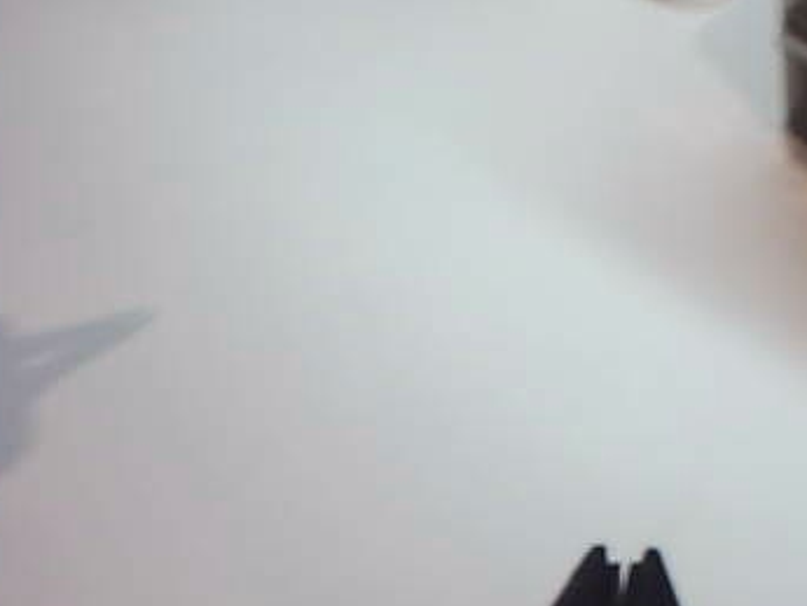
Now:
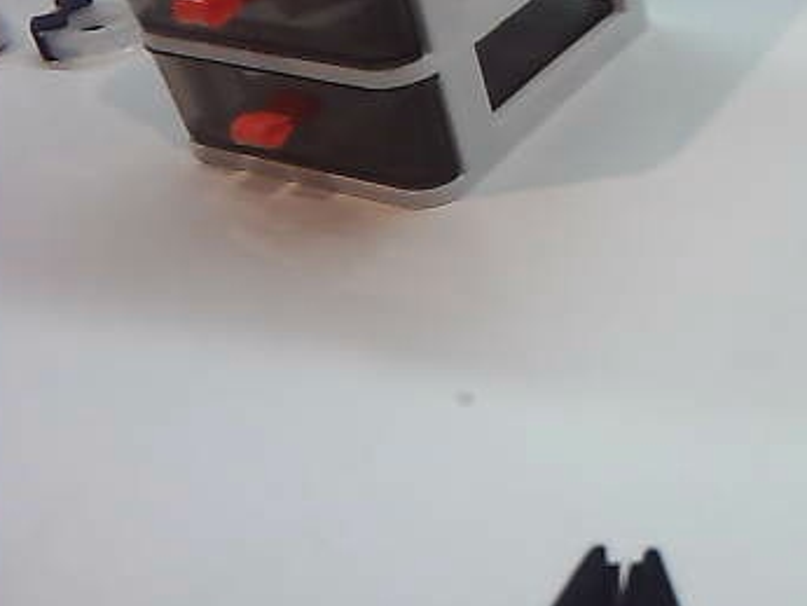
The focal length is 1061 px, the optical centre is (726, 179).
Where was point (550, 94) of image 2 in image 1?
out of view
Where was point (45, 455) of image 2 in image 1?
[656, 439]
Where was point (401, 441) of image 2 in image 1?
out of view
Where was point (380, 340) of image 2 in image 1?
out of view
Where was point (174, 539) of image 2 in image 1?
[768, 584]
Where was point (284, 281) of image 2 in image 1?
out of view
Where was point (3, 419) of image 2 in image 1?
[619, 385]
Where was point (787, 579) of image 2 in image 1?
out of view
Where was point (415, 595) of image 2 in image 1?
out of view
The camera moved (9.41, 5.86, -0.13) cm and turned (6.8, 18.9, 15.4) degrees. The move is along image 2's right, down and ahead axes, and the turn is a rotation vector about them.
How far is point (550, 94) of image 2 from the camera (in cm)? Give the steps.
Same point in image 1: out of view, so can't triangulate
Estimated depth ≈ 43.7 cm
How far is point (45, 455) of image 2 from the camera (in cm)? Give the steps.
Same point in image 1: (656, 439)
Lens distortion: small
Corrected for the turn = (656, 439) rotated by (-6.8, -18.9, -15.4) degrees = (378, 661)
Disparity in x = 378 − 45 = 333 px
Pixels from centre = 378 − 726 = -348 px
Depth = (focal length × move right − pixels from centre × move ahead) ÷ disparity = (1061 × 9.41 − (-348) × (-0.13)) ÷ 333 = (9984.01 − 45.24) ÷ 333 = 9938.77 ÷ 333 = 29.8 cm
